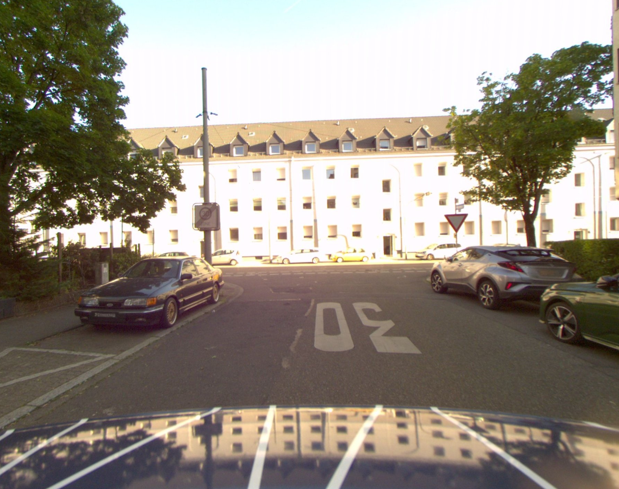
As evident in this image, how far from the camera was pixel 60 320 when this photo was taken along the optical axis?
6792 millimetres

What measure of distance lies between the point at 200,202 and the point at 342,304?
88.8ft

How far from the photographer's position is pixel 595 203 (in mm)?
35431

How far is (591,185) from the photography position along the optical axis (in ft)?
116

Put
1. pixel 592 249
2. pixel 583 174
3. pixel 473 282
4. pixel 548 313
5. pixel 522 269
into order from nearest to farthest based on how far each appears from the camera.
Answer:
1. pixel 548 313
2. pixel 522 269
3. pixel 473 282
4. pixel 592 249
5. pixel 583 174

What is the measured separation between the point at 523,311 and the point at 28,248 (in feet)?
40.2

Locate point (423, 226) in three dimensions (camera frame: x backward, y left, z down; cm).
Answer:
(-3439, -1153, -182)

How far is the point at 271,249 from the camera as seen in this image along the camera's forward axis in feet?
101

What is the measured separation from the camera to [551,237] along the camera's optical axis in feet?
115

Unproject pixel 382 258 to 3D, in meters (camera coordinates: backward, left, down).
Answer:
(-33.43, -7.21, 1.49)

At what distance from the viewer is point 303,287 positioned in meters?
12.6

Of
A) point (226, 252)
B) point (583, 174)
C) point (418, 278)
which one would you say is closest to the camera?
point (418, 278)

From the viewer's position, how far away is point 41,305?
7.00m

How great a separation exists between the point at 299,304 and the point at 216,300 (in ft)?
7.96

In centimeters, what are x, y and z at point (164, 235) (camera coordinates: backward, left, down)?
(-3176, 1555, -95)

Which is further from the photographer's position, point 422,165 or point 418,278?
point 422,165

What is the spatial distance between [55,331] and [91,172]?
17.0 feet

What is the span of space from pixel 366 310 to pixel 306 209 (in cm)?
3031

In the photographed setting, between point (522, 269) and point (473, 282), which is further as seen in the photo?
point (473, 282)

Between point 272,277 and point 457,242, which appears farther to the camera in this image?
point 457,242

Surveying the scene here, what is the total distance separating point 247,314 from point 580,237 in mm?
40363

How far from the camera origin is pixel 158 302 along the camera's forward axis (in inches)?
224

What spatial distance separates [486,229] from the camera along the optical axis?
1358 inches
